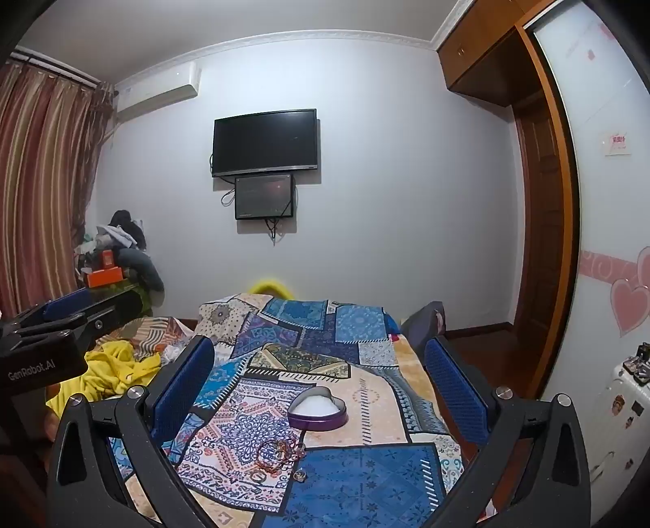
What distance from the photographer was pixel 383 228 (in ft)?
5.395

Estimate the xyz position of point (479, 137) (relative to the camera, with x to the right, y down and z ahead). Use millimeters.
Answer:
(1316, -1050, 1491)

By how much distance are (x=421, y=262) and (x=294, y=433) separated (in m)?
1.581

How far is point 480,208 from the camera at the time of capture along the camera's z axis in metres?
1.598

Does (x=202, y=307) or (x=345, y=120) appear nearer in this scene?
(x=202, y=307)

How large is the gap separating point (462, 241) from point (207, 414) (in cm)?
188.4

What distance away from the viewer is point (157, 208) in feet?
5.384

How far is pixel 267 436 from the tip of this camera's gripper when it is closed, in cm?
33.5

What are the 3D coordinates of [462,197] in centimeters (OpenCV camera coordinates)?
(109.6, -53.0, 158.7)

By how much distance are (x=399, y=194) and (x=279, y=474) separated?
1.677 m

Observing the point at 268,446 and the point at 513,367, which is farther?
the point at 513,367

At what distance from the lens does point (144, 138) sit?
5.043 feet

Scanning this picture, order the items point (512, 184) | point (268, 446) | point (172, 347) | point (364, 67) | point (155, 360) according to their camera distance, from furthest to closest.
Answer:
1. point (512, 184)
2. point (364, 67)
3. point (172, 347)
4. point (155, 360)
5. point (268, 446)

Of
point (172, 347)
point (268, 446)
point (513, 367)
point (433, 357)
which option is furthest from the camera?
point (513, 367)

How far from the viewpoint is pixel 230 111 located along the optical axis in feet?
4.945

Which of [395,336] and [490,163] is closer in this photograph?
[395,336]

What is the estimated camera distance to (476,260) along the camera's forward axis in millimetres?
1672

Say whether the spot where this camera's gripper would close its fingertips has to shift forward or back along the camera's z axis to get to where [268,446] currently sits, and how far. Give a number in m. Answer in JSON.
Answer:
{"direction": "forward", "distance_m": 0.189}

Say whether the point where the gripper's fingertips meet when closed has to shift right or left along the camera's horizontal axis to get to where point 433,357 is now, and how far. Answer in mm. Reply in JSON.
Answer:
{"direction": "right", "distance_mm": 53}

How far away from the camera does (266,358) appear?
1.903 ft

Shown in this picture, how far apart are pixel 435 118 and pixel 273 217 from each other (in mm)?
1421

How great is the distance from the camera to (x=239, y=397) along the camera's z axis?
45.1 cm

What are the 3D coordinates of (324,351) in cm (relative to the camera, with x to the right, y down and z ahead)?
(2.9, 27.8, 81.3)

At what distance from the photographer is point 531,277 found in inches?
58.12

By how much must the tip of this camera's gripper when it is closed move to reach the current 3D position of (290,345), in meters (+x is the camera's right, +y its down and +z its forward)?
(-0.085, 0.219, 0.681)

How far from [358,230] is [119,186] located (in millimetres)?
2048

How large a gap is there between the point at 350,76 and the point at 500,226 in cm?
165.5
